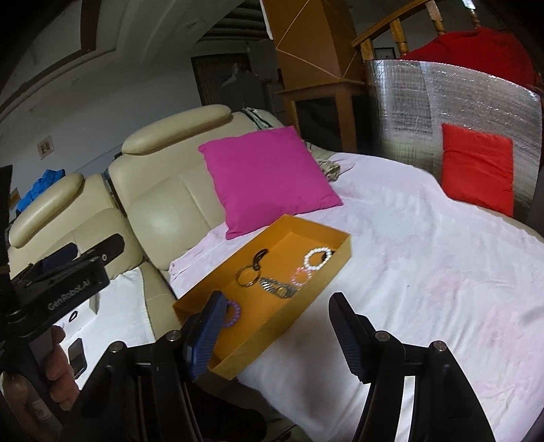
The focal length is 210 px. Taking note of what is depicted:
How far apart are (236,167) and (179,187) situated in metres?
0.216

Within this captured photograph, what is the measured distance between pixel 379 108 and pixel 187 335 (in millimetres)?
1254

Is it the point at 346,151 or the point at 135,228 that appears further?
the point at 346,151

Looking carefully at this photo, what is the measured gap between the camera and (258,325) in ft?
1.238

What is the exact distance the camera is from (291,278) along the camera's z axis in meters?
0.444

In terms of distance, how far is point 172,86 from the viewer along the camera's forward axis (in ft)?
9.650

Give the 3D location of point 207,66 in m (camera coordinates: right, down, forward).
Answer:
(-1.464, -3.732, 3.172)

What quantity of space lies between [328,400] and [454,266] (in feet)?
1.256

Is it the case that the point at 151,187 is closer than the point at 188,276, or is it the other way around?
the point at 188,276

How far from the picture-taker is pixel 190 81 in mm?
3127

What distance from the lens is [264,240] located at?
52.9 centimetres

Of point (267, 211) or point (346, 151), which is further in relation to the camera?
point (346, 151)

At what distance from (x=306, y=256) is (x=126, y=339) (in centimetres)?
48.6

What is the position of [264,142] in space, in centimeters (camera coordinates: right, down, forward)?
(-3.9, -33.8, 67.5)

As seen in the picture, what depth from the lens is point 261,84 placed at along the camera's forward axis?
364.8cm

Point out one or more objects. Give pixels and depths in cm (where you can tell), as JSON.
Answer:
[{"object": "pink bracelet", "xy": [301, 277]}, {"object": "watch", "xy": [277, 287], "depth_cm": 43.2}, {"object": "phone", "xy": [77, 355]}]

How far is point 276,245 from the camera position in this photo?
0.552 meters

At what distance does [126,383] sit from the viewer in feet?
0.156
